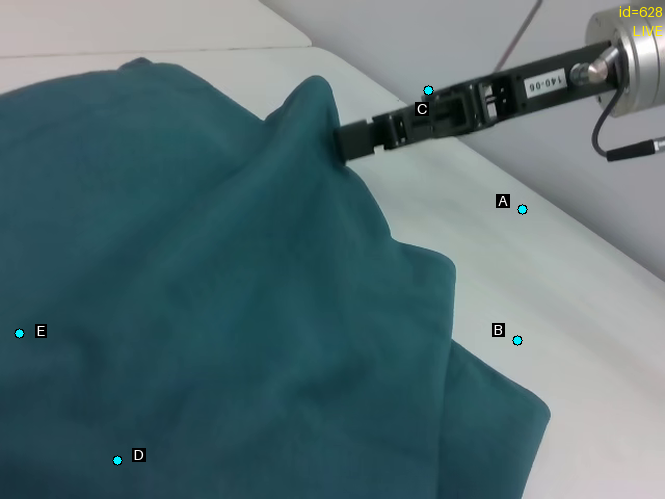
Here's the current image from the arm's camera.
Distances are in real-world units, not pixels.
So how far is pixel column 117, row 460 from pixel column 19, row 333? Somewhere around 5.8 cm.
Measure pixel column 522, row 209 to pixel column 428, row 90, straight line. Looks like 18.5 cm.
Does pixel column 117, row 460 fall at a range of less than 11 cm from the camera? no
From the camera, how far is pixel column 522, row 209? 61.1 cm, roughly.
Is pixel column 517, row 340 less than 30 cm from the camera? no
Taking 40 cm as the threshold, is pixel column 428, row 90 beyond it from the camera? yes
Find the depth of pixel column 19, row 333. Somewhere near 22.1 cm.
